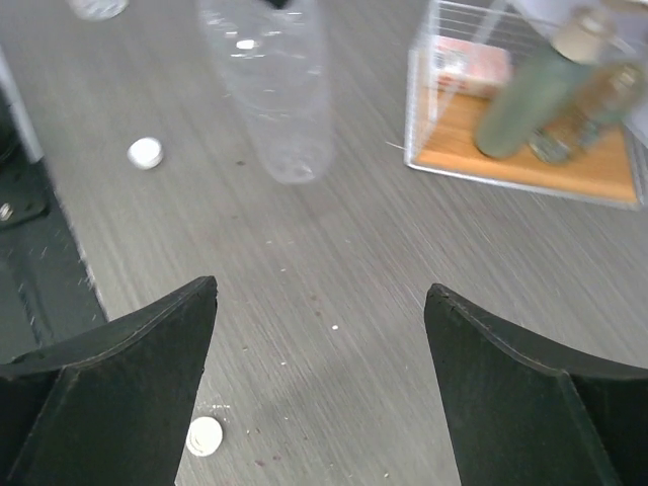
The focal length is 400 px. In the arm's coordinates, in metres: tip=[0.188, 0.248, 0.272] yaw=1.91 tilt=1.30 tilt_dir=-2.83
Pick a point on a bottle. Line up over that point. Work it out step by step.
Bottle: at (545, 81)
Spot straight below the gripper: (297, 370)
Offset right in the image ≈ 0.228 m
Offset up in the image ≈ 0.257 m
Image right, in the arm's axes = (cos(yaw), sin(yaw)) = (cos(1.91), sin(1.91)) = (-0.333, 0.943)
Image up, in the arm's axes = (-sin(yaw), cos(yaw)) = (-0.943, -0.333)
Move = offset right × image right + offset up × image up = 0.228 × (-0.333, 0.943) + 0.257 × (-0.943, -0.333) = (-0.318, 0.129) m
Goal = tip + move = (0.188, 0.248) + (-0.318, 0.129) = (-0.130, 0.377) m
Distance to move = √((-0.318)² + 0.129²) = 0.343 m
Lined up before moving (within 0.02 m)? 0.343 ≥ 0.02, so no
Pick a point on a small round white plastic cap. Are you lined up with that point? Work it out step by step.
Small round white plastic cap: at (206, 430)
Spot straight below the gripper: (297, 370)
Offset right in the image ≈ -0.079 m
Offset up in the image ≈ -0.054 m
Image right, in the arm's axes = (cos(yaw), sin(yaw)) = (cos(1.91), sin(1.91)) = (-0.333, 0.943)
Image up, in the arm's axes = (-sin(yaw), cos(yaw)) = (-0.943, -0.333)
Move = offset right × image right + offset up × image up = -0.079 × (-0.333, 0.943) + (-0.054) × (-0.943, -0.333) = (0.077, -0.057) m
Goal = tip + move = (0.188, 0.248) + (0.077, -0.057) = (0.265, 0.191) m
Distance to move = √(0.077² + (-0.057)²) = 0.096 m
Lined up (within 0.02 m)? 0.096 ≥ 0.02, so no
